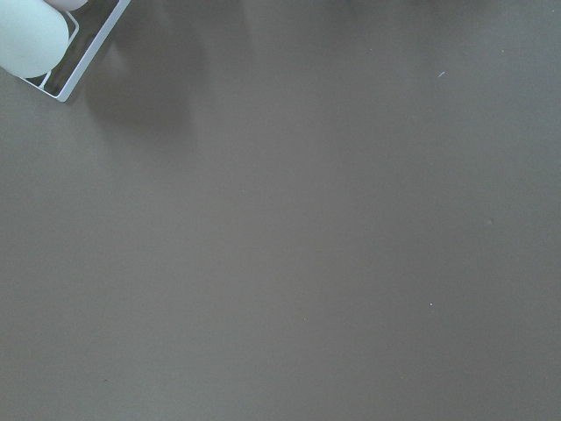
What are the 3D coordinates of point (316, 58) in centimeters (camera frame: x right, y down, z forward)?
(4.0, -17.3, 45.5)

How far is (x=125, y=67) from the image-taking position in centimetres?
46.5

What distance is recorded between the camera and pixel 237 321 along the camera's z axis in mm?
433

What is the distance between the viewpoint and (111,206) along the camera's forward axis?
451 millimetres

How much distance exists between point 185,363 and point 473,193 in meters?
0.355

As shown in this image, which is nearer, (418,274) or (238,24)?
(418,274)

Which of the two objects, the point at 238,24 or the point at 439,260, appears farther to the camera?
the point at 238,24

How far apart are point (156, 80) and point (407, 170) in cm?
29.7

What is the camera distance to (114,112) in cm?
46.1

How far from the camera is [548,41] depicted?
44.4 centimetres

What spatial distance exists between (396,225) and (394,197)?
30mm

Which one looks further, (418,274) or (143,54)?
(143,54)

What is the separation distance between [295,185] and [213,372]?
21.7cm

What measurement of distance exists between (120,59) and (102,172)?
5.20 inches

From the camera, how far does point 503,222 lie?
0.429 meters

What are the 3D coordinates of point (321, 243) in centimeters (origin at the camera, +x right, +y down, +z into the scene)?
(4.3, 3.3, 43.6)

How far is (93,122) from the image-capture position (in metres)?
0.461

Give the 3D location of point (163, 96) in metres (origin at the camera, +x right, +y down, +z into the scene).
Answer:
(-0.132, -0.131, 0.460)

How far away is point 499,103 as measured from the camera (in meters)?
0.440

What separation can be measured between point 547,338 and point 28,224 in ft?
1.864

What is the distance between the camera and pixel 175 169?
1.481 ft
